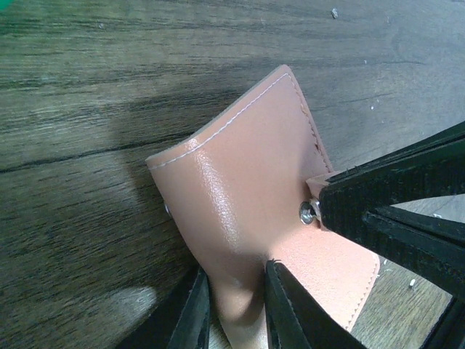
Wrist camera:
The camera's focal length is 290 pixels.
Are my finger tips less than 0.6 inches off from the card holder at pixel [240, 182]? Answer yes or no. No.
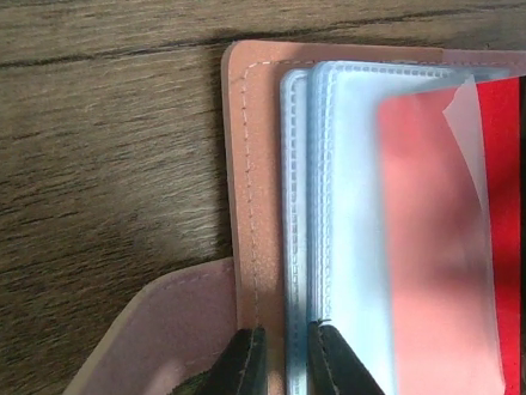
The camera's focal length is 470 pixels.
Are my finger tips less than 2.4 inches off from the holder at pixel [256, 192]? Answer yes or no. Yes.
